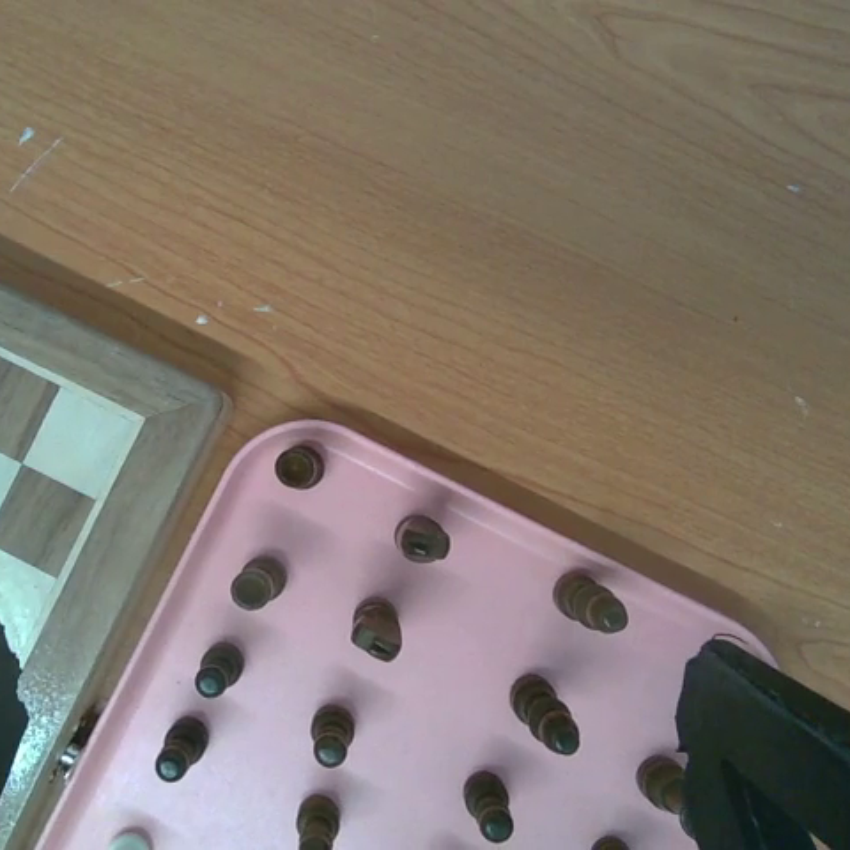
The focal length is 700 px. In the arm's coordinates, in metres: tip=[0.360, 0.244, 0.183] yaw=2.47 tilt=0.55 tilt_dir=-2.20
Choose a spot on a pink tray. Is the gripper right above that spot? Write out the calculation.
Pink tray: pixel (480, 620)
Where the gripper would land: (367, 557)
Error right in the picture ≈ 0.043 m
Error up in the picture ≈ -0.023 m
Picture right, in the arm's axes = (cos(yaw), sin(yaw)) = (cos(2.47), sin(2.47)) = (-0.783, 0.622)
Picture up, in the arm's axes = (-sin(yaw), cos(yaw)) = (-0.622, -0.783)
Move = error right × picture right + error up × picture up = 0.043 × (-0.783, 0.622) + (-0.023) × (-0.622, -0.783) = (-0.019, 0.045) m
Target = tip + move = (0.360, 0.244) + (-0.019, 0.045) = (0.341, 0.289) m
Distance to move = √((-0.019)² + 0.045²) = 0.049 m
Lined up (within 0.02 m)? 0.049 ≥ 0.02, so no
